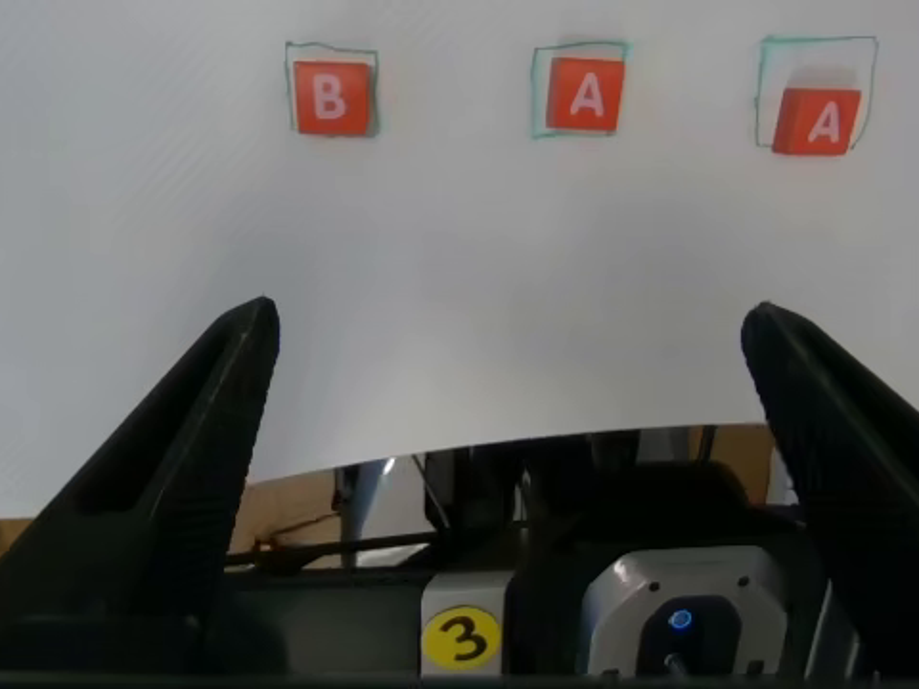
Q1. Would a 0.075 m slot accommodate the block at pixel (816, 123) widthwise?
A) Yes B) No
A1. A

